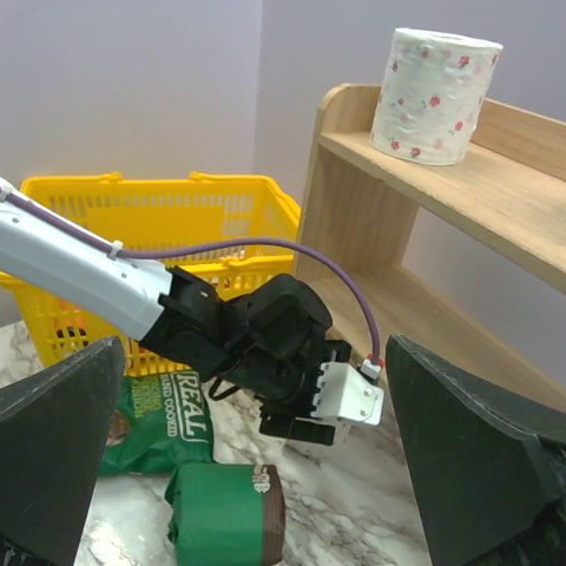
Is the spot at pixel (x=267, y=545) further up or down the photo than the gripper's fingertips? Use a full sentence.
The spot at pixel (x=267, y=545) is further down in the photo.
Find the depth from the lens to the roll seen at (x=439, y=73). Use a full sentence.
The roll seen at (x=439, y=73) is at a depth of 0.431 m.
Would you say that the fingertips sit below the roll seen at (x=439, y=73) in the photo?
Yes.
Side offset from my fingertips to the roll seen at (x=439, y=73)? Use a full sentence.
In the left-right direction, the roll seen at (x=439, y=73) is displaced from the claw by 0.167 m to the right.
